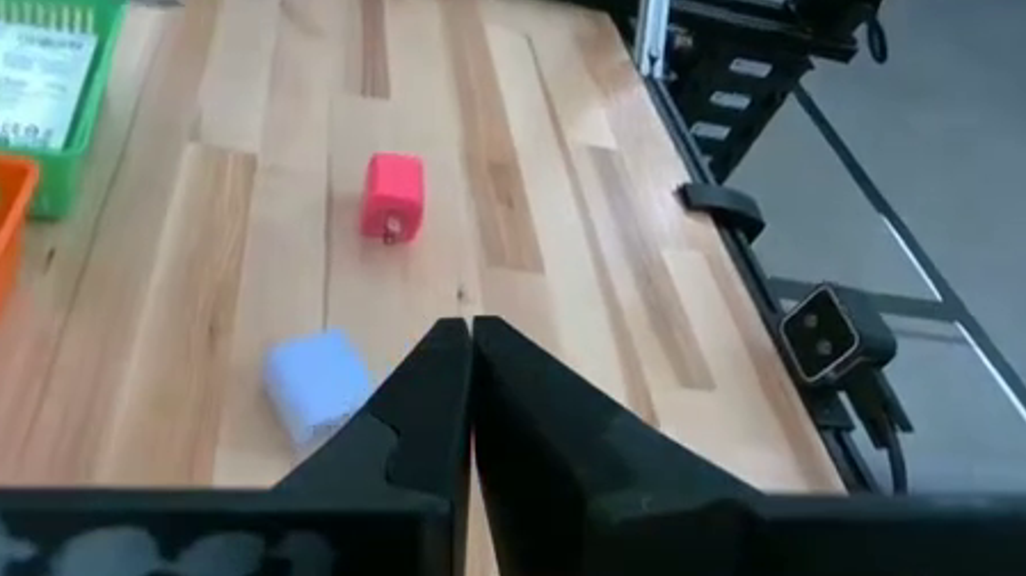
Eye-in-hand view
- open gripper how much for the pink plug block in m?
- About 0.033 metres.
- longest dimension the pink plug block
I need it in m.
- About 0.052 metres.
